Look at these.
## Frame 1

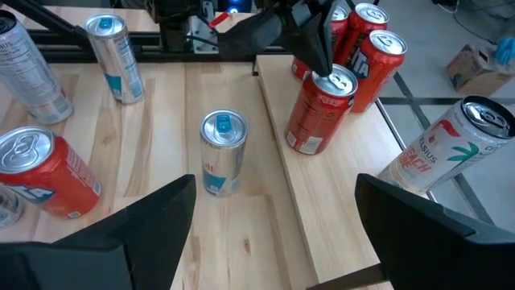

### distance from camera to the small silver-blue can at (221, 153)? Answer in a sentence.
The estimated depth of the small silver-blue can at (221, 153) from the camera is 11.0 in.

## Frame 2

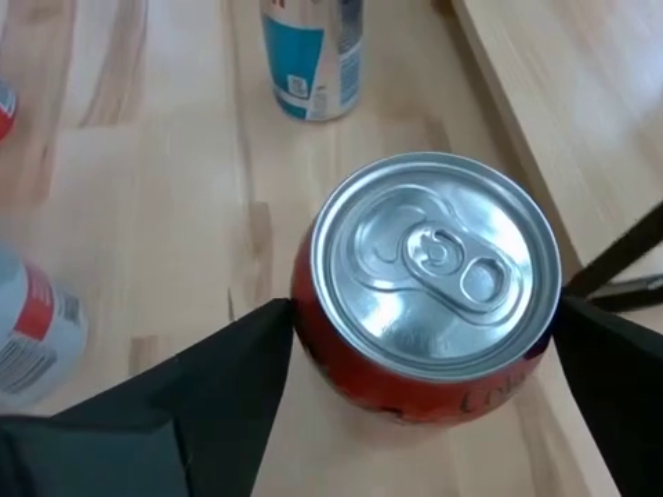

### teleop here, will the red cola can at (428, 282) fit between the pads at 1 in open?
nope

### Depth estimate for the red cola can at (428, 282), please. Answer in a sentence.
From the lens, the red cola can at (428, 282) is about 3.7 in away.

